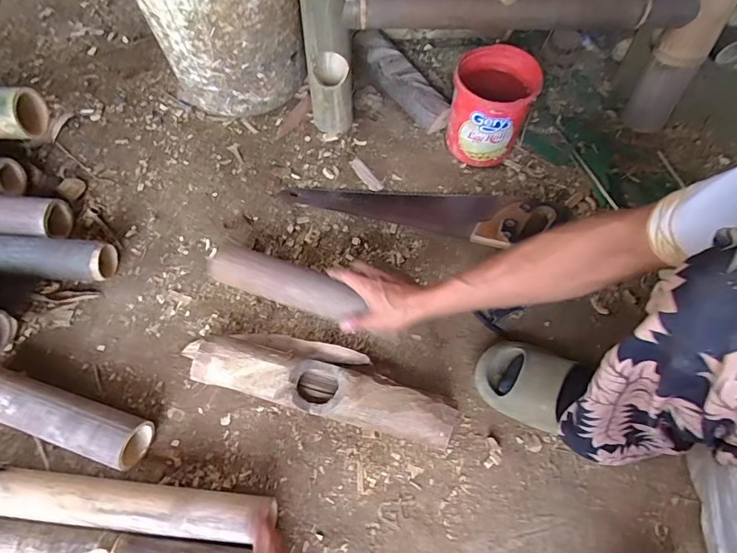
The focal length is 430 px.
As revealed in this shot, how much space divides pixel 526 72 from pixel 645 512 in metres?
0.700

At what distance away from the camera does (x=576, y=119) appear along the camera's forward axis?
892 millimetres

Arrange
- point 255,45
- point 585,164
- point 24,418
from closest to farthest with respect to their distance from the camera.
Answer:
point 24,418
point 255,45
point 585,164

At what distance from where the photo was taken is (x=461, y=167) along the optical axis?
0.825 metres

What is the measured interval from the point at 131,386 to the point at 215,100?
0.538 metres

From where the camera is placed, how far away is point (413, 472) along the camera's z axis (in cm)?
59.5

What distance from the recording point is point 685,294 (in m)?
0.281

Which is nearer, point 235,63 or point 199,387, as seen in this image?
point 199,387

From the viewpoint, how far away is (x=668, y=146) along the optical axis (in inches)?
34.04

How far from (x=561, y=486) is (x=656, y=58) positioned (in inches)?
30.01

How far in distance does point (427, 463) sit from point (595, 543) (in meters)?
0.235

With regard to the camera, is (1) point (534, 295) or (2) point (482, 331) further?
(2) point (482, 331)

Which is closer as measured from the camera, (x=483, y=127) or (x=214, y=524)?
(x=214, y=524)

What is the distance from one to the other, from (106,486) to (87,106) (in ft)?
2.465

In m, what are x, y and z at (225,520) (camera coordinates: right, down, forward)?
(-0.170, 0.290, 0.512)

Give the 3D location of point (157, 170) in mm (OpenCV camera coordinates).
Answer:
(-399, -199, 811)

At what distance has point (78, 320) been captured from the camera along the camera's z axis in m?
0.676

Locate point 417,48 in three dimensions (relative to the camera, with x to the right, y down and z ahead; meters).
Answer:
(0.109, -0.510, 0.962)

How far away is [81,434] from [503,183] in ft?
2.544

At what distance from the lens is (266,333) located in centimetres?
67.3

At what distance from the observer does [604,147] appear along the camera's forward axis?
2.741ft

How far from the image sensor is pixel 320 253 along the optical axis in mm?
745

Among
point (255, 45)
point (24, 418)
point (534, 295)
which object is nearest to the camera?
point (534, 295)
